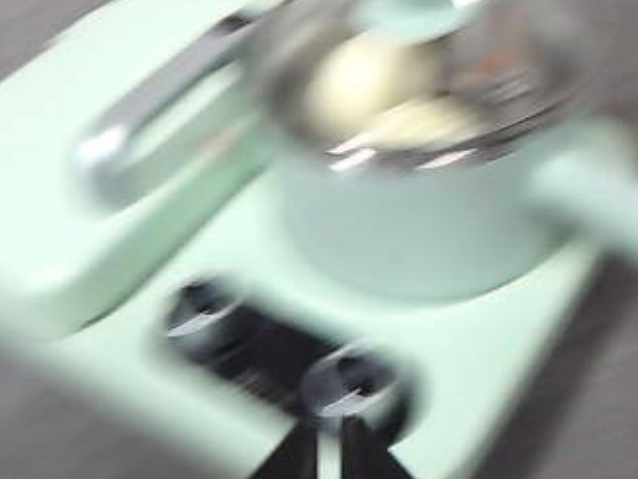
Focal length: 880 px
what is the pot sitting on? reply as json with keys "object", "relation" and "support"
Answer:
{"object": "pot", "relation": "on", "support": "mint green stove"}
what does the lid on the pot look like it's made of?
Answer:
clear glass or plastic
need distance the surface at <380, 88> to the spot at <372, 94>
[mm] Just the number.
Answer:
5
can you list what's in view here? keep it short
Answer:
lidded pot, mint green stove, knobs, metal handle, gripper tips
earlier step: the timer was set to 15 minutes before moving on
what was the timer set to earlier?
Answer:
15 minutes
